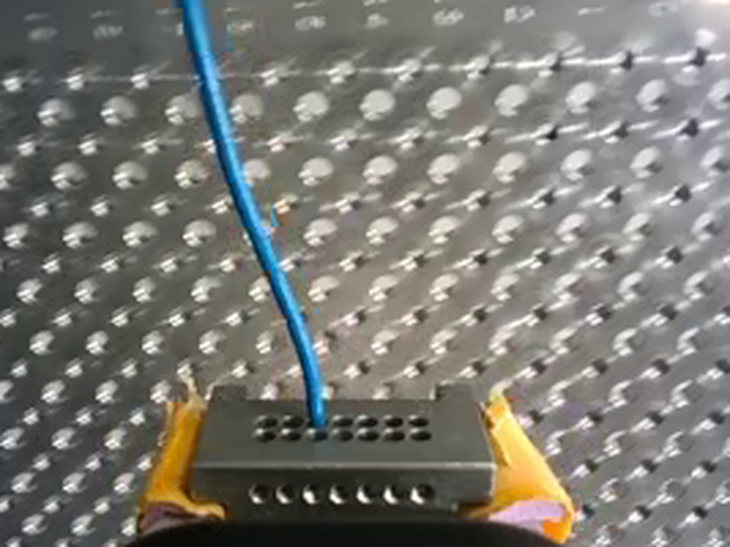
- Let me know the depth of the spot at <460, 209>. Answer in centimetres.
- 26.2 centimetres
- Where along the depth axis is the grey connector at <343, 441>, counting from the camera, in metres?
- 0.115 metres
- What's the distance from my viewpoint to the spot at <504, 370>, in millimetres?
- 283 millimetres
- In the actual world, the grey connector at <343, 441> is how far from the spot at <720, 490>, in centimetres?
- 23.4 centimetres
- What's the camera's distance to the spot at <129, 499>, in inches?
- 12.2 inches
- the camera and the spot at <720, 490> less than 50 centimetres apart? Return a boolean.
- true
